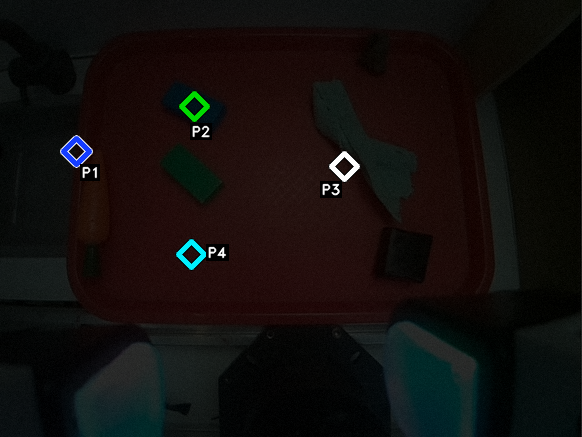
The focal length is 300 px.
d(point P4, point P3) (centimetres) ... 17.6
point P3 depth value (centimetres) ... 30.4
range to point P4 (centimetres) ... 29.3
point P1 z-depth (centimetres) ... 29.2
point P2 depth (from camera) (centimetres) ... 29.8
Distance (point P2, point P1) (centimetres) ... 12.8
